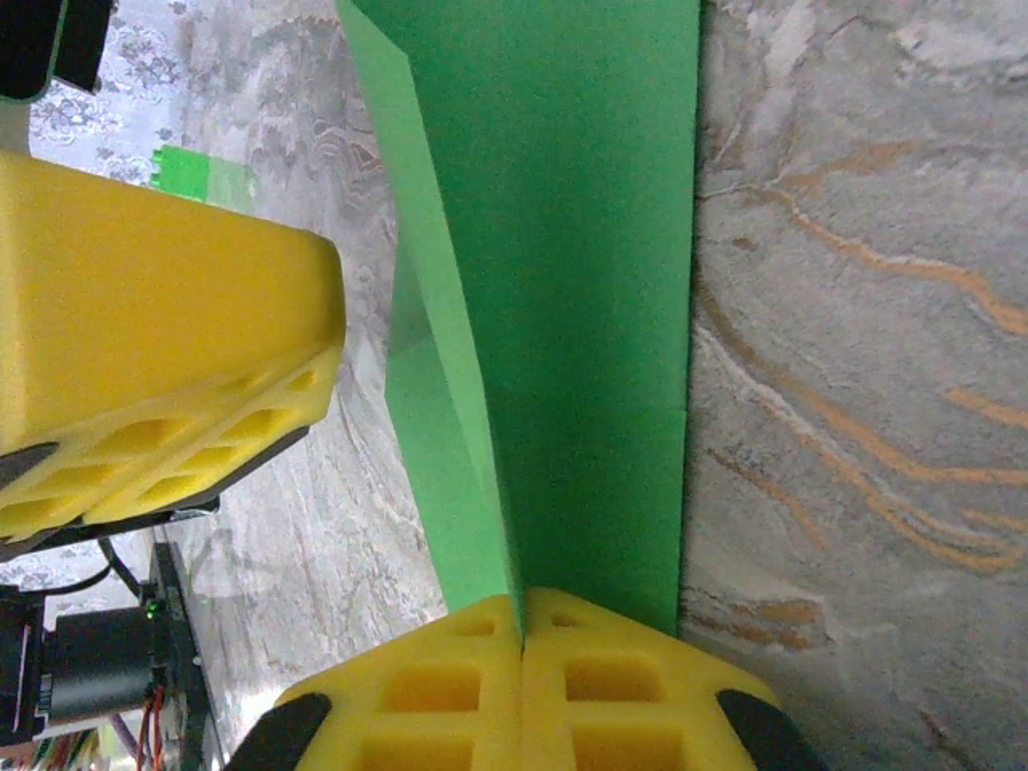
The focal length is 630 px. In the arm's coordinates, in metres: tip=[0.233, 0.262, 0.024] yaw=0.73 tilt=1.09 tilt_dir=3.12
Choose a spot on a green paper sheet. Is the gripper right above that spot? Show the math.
Green paper sheet: pixel (537, 121)
Where the gripper would land: (582, 615)
Error right in the picture ≈ 0.015 m (measured parallel to the ground, though from here the point appears left of the landing spot)
Error up in the picture ≈ 0.074 m
Picture right, in the arm's axes = (cos(yaw), sin(yaw)) = (cos(0.73), sin(0.73)) = (0.745, 0.667)
Picture up, in the arm's axes = (-sin(yaw), cos(yaw)) = (-0.667, 0.745)
Move = error right × picture right + error up × picture up = 0.015 × (0.745, 0.667) + 0.074 × (-0.667, 0.745) = (-0.038, 0.065) m
Target = tip + move = (0.233, 0.262) + (-0.038, 0.065) = (0.195, 0.327) m
Distance to move = √((-0.038)² + 0.065²) = 0.075 m
Lined up (within 0.02 m)? 0.075 ≥ 0.02, so no
